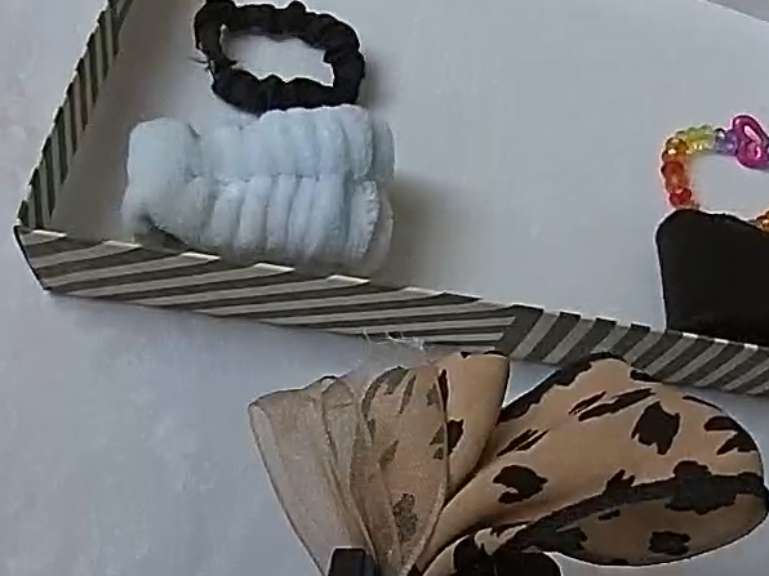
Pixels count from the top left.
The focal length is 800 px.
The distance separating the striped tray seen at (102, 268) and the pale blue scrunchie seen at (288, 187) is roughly 5.9 cm.
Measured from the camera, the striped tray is 21.7 cm away.
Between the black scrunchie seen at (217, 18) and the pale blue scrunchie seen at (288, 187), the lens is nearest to the pale blue scrunchie.
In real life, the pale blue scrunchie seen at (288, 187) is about 7.7 cm long.
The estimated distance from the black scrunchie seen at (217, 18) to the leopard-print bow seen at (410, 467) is 23.1 cm.
